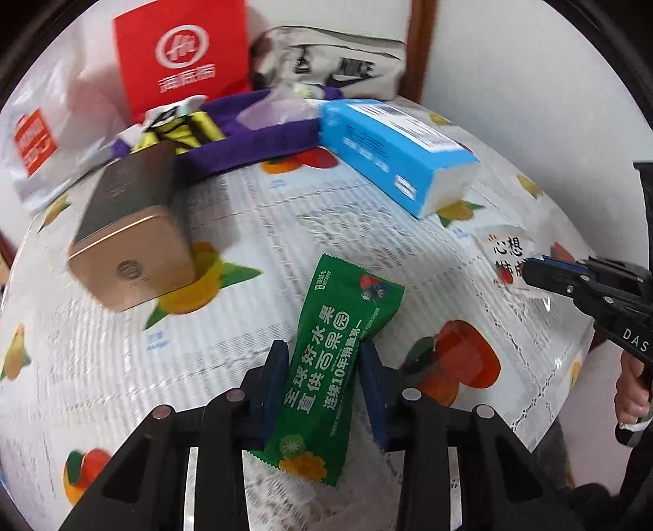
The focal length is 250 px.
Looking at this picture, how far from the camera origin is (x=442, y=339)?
14.3cm

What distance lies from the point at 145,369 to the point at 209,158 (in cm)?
19.4

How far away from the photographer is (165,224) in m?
0.114

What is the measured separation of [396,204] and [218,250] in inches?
6.21

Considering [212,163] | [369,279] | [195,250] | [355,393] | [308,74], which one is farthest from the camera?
[308,74]

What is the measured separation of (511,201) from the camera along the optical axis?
24.7 centimetres

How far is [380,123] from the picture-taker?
0.632 feet

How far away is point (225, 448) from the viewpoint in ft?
0.173

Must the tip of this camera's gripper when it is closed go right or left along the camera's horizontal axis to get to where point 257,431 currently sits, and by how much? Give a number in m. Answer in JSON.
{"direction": "left", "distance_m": 0.020}

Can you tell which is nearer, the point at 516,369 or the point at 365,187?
the point at 516,369

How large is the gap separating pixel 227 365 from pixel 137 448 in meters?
0.080

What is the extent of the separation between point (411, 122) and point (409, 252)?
5.73 inches

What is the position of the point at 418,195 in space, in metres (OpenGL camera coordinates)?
(0.079, 0.072, -0.185)

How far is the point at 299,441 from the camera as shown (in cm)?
9.8

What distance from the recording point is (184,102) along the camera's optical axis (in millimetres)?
220

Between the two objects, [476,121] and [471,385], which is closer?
[471,385]

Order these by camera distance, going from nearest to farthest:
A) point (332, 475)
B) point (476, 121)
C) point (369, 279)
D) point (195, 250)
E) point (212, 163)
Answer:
point (332, 475) → point (369, 279) → point (195, 250) → point (212, 163) → point (476, 121)

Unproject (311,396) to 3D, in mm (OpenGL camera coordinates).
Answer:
(-5, -52, -108)

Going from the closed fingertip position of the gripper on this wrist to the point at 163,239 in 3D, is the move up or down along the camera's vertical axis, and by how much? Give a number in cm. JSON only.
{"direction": "up", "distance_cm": 6.0}

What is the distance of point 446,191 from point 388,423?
0.195m

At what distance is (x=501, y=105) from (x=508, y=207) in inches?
16.27

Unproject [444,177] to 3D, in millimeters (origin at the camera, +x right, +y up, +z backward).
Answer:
(97, 84, -170)

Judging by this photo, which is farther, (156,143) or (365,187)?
(365,187)

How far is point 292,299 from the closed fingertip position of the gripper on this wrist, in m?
0.039

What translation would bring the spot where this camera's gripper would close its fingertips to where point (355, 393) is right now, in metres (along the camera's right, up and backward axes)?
(0.018, -0.023, 0.008)

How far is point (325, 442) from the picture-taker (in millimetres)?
97

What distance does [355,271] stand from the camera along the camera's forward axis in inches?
5.79
